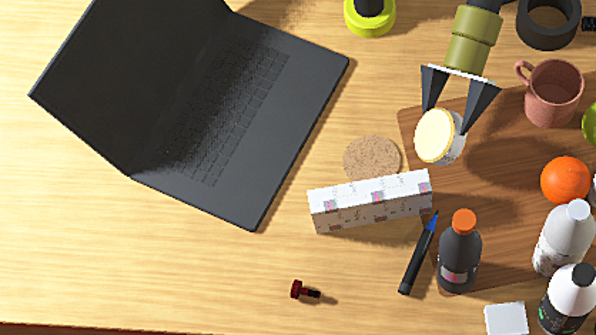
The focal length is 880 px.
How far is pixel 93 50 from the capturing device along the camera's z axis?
1.37 metres

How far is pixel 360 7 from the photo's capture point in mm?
1474

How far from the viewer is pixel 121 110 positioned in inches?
55.90

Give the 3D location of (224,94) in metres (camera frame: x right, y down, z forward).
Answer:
(-0.118, -0.118, 1.486)

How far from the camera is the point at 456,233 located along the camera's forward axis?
1.13 meters

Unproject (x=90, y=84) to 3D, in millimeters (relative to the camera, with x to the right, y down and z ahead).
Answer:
(-306, -121, 1373)

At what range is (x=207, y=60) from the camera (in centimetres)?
151.9

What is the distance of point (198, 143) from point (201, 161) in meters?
0.03

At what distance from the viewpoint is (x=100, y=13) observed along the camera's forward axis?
1.37 metres

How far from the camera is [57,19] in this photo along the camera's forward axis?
160.3 cm

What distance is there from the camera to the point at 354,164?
1415mm

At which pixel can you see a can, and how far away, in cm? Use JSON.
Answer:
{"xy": [439, 137], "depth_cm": 130.9}
